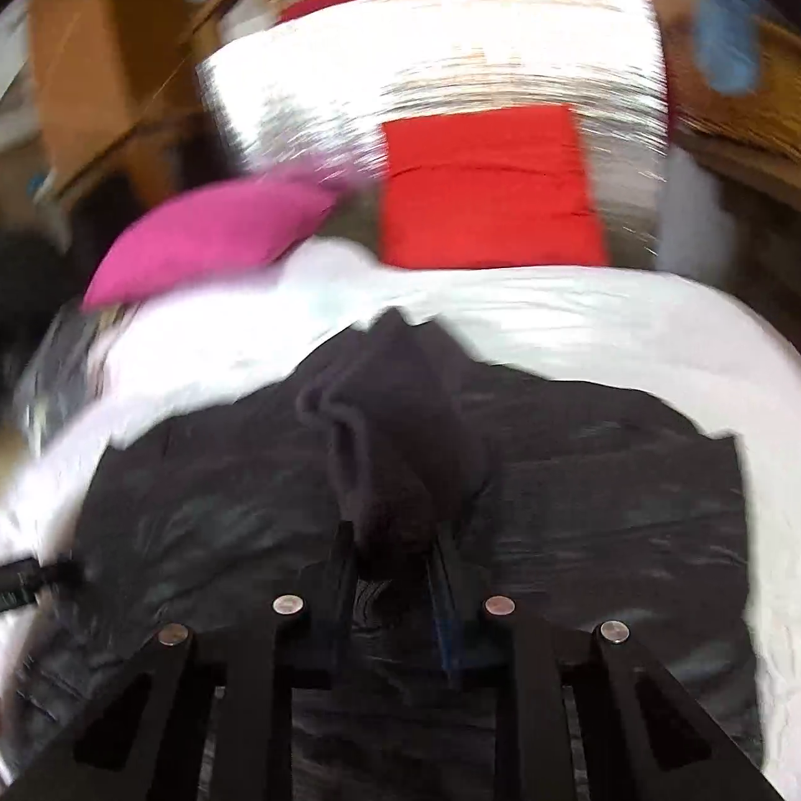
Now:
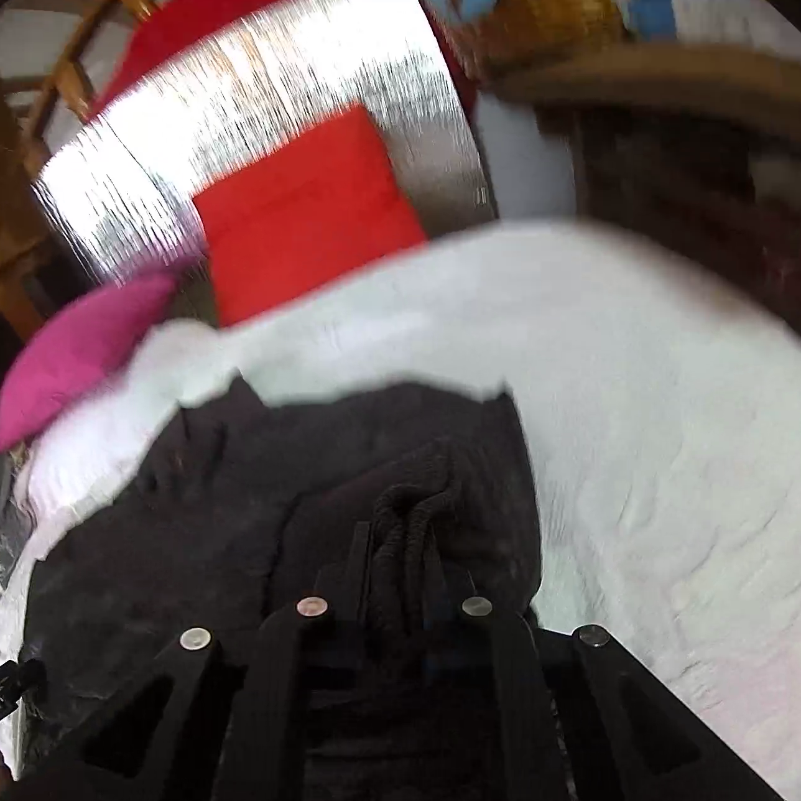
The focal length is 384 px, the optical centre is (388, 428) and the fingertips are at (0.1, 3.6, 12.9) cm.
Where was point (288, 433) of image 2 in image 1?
[513, 396]
